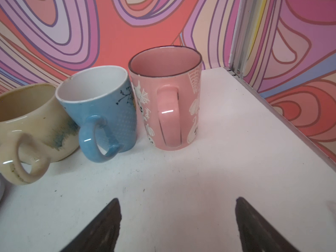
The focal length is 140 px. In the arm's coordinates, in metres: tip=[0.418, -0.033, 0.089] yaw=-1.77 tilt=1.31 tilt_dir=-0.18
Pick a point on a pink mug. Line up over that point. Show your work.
Pink mug: pixel (167, 90)
Spot straight below the gripper: (178, 237)
Error right in the image ≈ -0.004 m
Error up in the image ≈ 0.085 m
Image right, in the arm's axes = (cos(yaw), sin(yaw)) = (cos(-1.77), sin(-1.77)) = (-0.198, -0.980)
Image up, in the arm's axes = (-sin(yaw), cos(yaw)) = (0.980, -0.198)
Move = error right * image right + error up * image up = -0.004 * (-0.198, -0.980) + 0.085 * (0.980, -0.198) = (0.084, -0.013) m
Goal = tip + move = (0.418, -0.033) + (0.084, -0.013) = (0.502, -0.046) m
Distance to move = sqrt(0.084^2 + (-0.013)^2) = 0.085 m
Lined up before moving (within 0.02 m)? 0.085 >= 0.02, so no
